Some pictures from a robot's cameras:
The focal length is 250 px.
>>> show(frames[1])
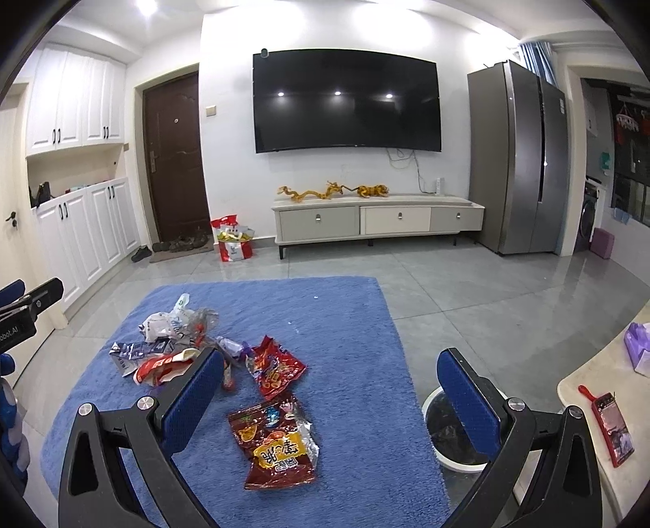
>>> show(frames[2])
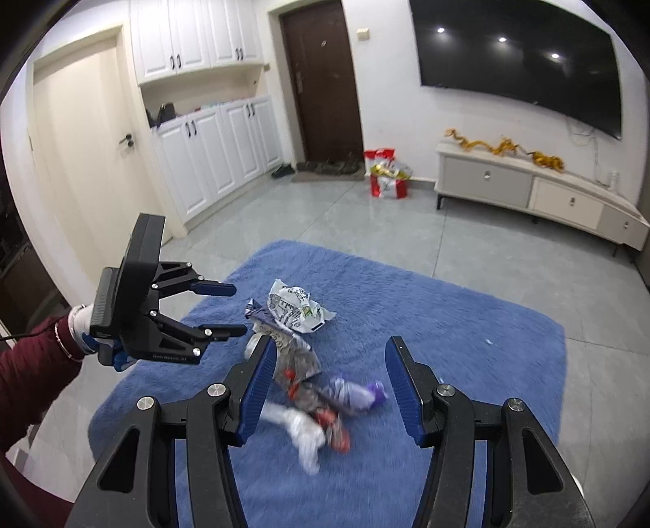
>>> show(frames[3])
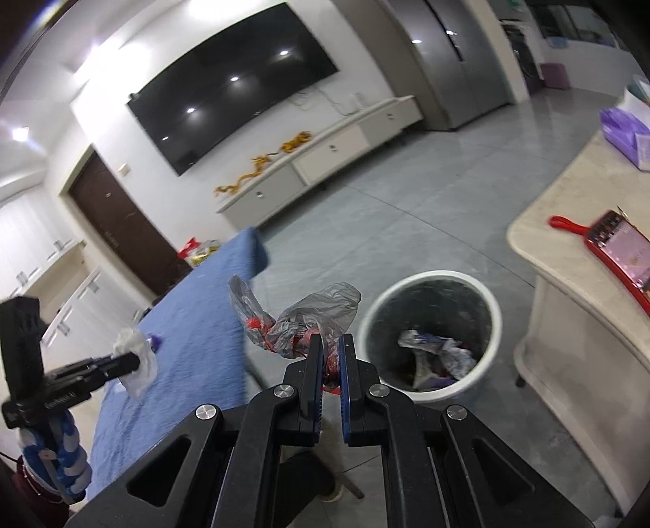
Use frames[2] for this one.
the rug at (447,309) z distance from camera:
1 ft
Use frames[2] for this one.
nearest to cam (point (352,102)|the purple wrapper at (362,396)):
the purple wrapper at (362,396)
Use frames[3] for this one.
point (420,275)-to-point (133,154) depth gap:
3 ft
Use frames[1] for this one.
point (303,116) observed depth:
5 ft
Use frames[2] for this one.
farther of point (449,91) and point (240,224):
point (240,224)
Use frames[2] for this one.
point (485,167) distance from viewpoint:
4 ft
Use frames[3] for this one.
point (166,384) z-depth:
1 ft
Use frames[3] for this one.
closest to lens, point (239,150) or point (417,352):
point (417,352)
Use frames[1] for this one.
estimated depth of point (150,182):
7 ft
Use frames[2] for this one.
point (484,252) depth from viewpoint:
4 ft
